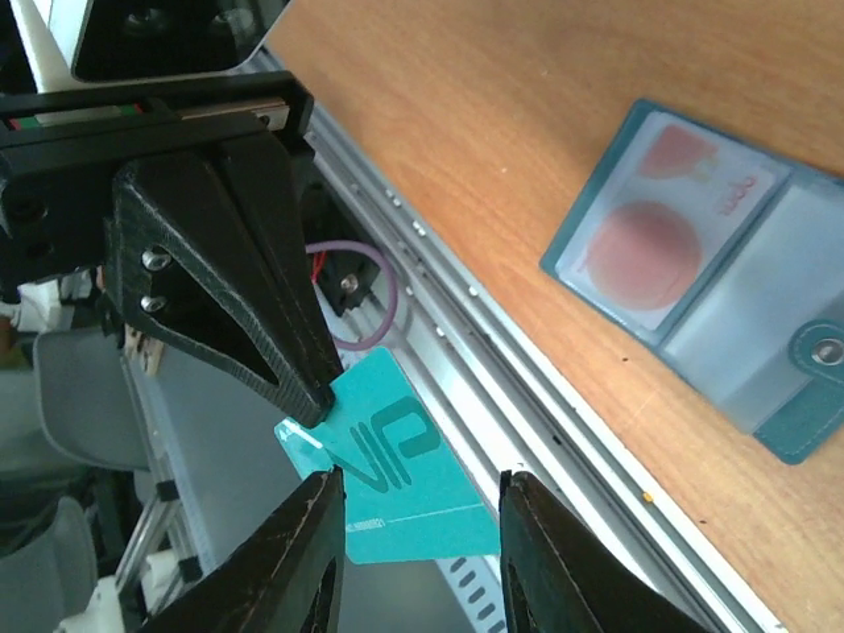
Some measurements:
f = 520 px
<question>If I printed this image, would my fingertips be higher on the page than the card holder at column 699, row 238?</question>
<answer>no</answer>
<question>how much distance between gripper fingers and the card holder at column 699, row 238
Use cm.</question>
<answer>20.3</answer>
